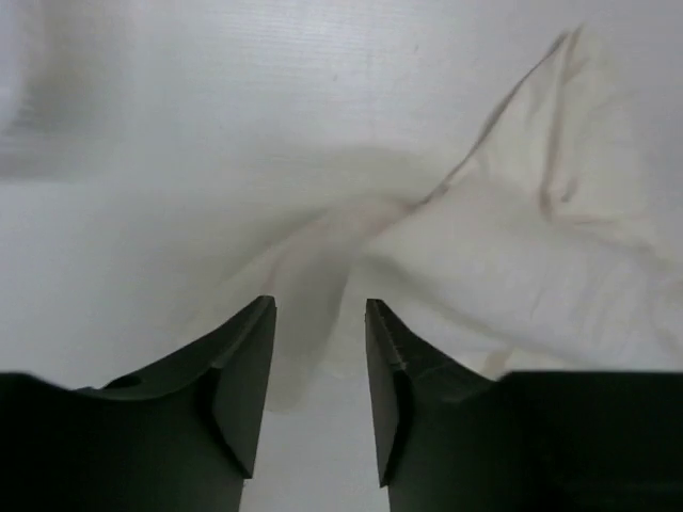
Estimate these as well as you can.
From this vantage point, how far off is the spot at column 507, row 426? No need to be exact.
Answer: 34mm.
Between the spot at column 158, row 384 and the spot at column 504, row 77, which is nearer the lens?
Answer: The spot at column 158, row 384.
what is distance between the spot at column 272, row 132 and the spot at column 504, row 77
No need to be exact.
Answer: 161mm.
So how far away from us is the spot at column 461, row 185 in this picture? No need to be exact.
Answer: 302mm.
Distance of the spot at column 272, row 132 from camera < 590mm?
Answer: Yes.
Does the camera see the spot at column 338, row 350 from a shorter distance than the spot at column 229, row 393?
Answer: No.
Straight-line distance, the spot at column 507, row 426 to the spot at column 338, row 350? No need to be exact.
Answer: 307mm.
